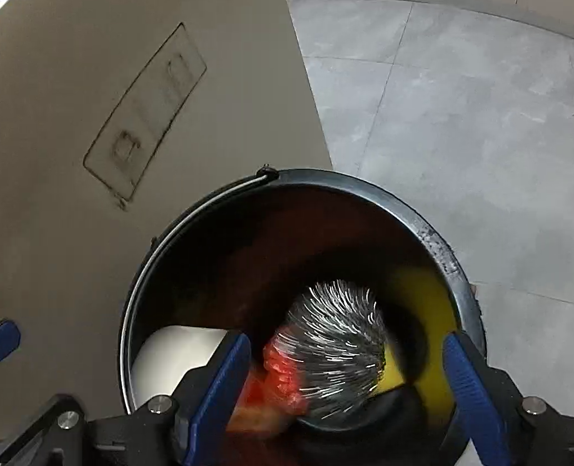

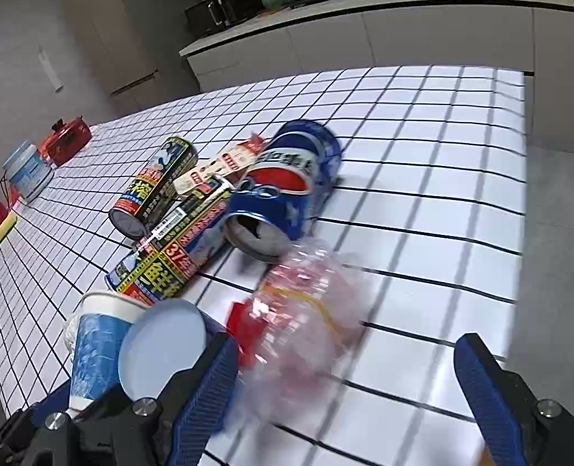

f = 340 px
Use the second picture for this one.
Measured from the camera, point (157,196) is 36.6 cm away.
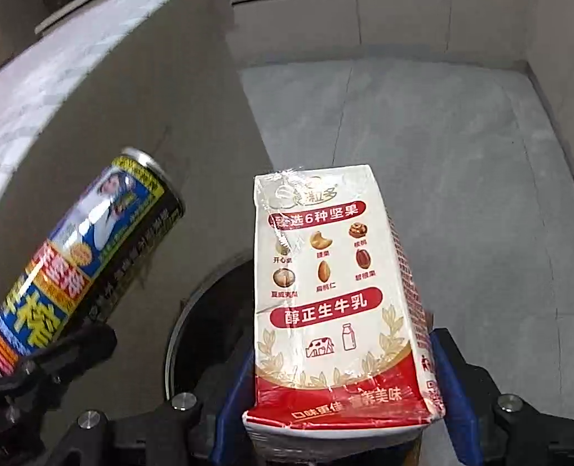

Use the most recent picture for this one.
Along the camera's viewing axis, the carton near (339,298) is 10.7 cm out.
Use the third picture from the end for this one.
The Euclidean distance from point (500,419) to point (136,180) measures 36.4 cm.
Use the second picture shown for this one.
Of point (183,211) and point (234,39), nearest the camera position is point (183,211).
